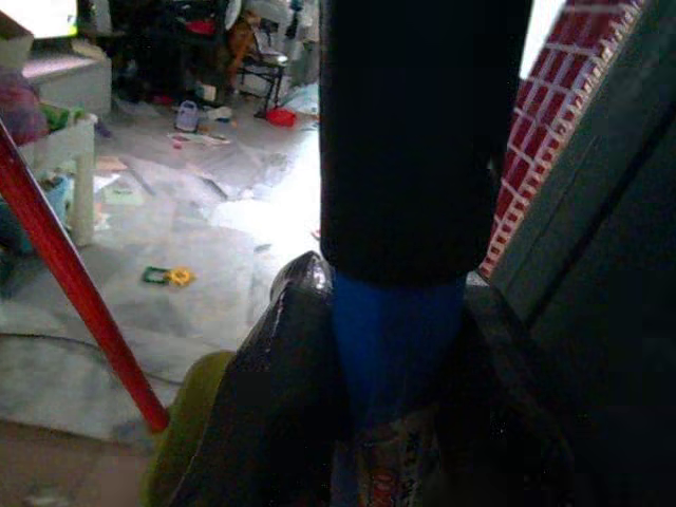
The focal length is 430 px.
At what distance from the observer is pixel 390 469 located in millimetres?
75

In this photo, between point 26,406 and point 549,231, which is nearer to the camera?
point 549,231

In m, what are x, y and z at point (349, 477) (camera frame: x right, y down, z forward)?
(0.002, 0.042, 0.077)

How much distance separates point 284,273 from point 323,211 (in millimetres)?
24

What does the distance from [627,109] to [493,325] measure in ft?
2.050

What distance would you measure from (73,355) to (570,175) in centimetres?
108.1

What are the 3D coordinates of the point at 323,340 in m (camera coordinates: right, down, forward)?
(-0.002, 0.014, 0.064)

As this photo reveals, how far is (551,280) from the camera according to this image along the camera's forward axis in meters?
0.681

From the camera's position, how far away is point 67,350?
101.0cm

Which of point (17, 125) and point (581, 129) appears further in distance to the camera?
point (17, 125)

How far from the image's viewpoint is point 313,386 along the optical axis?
0.058 m

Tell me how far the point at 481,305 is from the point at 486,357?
0.011 m

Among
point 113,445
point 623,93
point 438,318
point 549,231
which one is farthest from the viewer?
point 113,445

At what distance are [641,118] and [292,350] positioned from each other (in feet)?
2.162

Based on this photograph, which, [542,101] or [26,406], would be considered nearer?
[542,101]

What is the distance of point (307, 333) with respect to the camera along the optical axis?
6.4cm

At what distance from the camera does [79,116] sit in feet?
3.824

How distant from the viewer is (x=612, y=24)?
21.17 inches

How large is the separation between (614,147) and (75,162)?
1261 mm

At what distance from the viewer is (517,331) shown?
6.6 cm

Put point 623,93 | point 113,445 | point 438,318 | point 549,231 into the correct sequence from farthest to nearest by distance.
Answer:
point 113,445 > point 549,231 > point 623,93 > point 438,318

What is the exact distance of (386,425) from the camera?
0.069 meters

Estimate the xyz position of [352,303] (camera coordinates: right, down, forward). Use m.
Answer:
(0.002, 0.008, 0.060)
